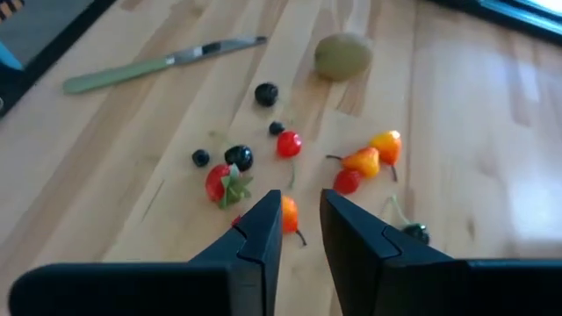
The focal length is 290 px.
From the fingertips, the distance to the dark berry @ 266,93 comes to 200 millimeters.
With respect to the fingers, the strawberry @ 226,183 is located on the left.
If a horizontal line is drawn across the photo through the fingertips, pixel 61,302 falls below it.
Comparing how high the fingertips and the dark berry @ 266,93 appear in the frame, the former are lower.
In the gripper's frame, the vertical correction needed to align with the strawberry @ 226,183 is 44 millimeters down.
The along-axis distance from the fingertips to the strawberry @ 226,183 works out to 109 millimeters.
